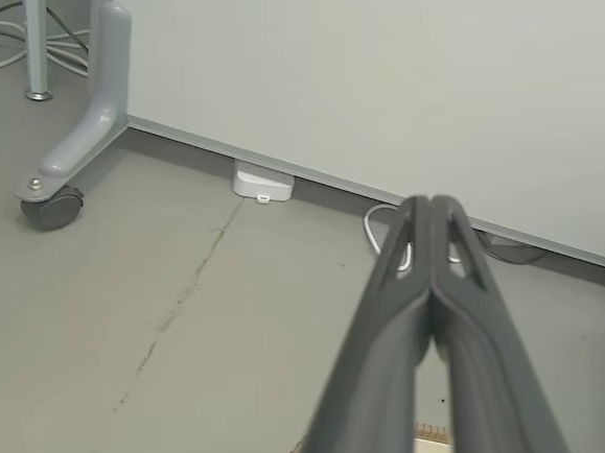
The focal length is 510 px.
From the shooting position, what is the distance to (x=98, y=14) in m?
0.743

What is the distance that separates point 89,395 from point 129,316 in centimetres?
10.3

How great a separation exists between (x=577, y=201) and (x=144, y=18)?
2.306ft

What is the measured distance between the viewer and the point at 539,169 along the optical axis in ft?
2.447

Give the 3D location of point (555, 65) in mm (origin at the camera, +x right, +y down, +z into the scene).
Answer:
(345, -224, 638)

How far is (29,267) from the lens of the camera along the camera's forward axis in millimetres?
714

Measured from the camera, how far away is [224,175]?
91.4 cm

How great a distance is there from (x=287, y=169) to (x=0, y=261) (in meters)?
0.375

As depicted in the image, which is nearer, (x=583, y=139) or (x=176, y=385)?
(x=176, y=385)

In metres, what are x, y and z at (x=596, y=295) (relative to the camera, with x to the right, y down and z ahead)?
(0.537, 0.137, 0.865)

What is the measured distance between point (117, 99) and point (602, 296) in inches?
34.62

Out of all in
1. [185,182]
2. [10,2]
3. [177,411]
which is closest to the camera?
[177,411]

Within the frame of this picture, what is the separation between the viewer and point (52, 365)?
62.9cm

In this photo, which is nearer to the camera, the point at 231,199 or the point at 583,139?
the point at 583,139

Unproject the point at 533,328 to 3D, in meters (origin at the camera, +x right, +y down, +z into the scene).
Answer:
(0.366, 0.169, 0.779)

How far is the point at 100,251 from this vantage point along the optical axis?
29.68 inches

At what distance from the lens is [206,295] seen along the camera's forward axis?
72.6 centimetres

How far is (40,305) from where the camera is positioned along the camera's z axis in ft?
2.224

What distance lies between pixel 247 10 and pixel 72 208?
1.134 ft

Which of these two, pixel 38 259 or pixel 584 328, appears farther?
pixel 584 328

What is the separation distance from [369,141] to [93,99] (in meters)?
0.398

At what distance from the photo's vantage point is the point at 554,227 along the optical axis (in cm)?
80.9

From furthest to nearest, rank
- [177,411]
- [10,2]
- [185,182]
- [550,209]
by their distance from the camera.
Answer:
[10,2], [185,182], [550,209], [177,411]
